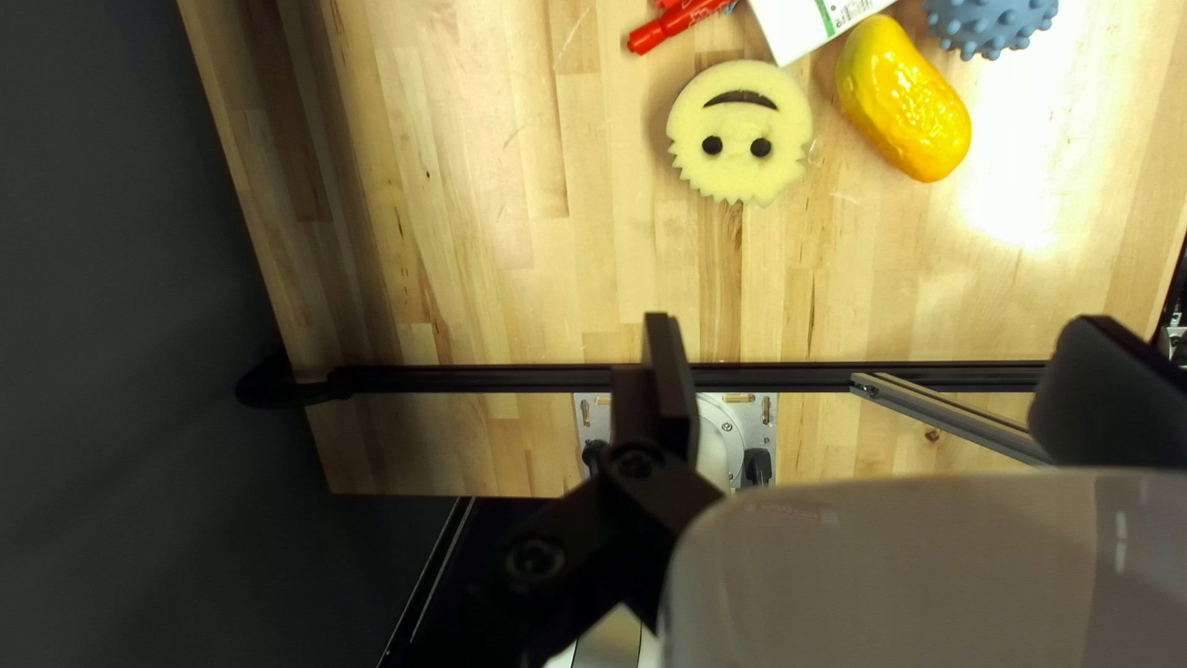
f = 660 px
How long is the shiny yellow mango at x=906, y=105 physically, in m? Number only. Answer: 0.114
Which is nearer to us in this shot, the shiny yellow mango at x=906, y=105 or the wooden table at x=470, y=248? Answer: shiny yellow mango
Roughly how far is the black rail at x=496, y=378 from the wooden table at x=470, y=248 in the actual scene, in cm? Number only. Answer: 12.2
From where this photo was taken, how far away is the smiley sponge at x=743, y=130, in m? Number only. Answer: 0.470
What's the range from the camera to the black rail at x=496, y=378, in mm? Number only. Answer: 614
